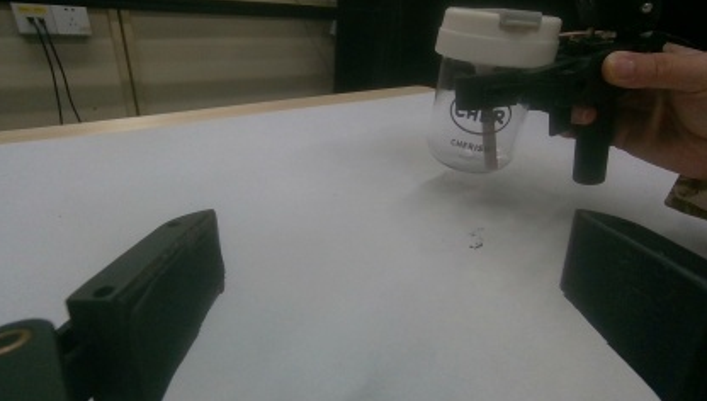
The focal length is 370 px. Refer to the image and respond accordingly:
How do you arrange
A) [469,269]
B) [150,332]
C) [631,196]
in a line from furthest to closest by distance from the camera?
[631,196], [469,269], [150,332]

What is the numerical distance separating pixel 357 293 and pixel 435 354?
0.174 feet

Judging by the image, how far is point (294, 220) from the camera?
265 millimetres

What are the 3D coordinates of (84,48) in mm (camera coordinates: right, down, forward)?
(-863, -488, 1174)

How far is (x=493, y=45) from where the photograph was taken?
0.237 meters

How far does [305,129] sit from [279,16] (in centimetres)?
135.5

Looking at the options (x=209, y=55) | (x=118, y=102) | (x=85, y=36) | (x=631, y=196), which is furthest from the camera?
(x=209, y=55)

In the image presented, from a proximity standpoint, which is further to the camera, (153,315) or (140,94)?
(140,94)

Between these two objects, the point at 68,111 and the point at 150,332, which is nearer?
the point at 150,332

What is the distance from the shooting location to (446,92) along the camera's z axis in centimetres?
27.6

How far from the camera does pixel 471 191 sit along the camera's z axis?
332 mm

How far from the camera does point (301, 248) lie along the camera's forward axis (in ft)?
0.777

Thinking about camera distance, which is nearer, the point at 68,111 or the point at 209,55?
the point at 68,111

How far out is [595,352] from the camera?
7.45 inches

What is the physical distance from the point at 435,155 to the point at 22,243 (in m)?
0.281

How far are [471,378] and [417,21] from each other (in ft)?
4.265

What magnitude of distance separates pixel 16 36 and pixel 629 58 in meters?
1.472

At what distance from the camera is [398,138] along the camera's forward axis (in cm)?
42.8

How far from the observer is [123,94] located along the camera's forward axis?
1.307 m

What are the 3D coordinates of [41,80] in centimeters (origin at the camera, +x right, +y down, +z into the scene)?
(-97.3, -37.4, 114.3)

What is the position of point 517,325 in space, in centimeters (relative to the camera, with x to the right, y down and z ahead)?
(9.0, 6.8, 20.0)

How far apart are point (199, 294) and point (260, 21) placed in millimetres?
1657

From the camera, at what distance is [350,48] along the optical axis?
5.254 feet
